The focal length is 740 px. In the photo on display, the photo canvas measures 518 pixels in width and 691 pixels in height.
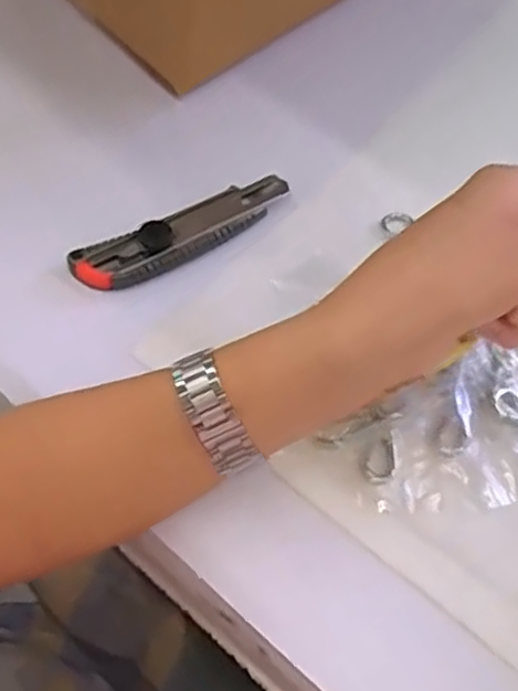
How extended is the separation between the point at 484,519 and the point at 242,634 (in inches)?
5.73

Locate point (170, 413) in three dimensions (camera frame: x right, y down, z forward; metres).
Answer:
(-0.042, 0.033, 0.345)

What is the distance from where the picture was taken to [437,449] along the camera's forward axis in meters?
0.421

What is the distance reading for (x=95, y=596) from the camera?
51.0 cm

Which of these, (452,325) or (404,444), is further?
(404,444)

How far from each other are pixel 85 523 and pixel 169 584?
0.253 ft

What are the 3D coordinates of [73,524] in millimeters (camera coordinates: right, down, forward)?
(-94, 91, 361)

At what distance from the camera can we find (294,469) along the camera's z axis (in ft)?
1.339

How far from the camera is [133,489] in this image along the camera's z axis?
1.168 feet

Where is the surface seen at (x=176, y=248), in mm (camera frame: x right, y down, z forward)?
(-53, -60, 476)

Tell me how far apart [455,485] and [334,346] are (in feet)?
0.437

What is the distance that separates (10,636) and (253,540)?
214mm

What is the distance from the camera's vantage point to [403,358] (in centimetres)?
34.3

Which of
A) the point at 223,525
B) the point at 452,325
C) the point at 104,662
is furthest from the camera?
the point at 104,662

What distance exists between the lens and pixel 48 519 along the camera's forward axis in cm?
35.9

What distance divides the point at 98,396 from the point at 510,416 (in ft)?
0.761

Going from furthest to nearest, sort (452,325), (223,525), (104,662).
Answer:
(104,662) > (223,525) > (452,325)

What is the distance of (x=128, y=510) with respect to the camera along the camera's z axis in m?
0.360

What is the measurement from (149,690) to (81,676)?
0.056 meters

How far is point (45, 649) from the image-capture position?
48.5 centimetres

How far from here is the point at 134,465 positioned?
0.353 meters
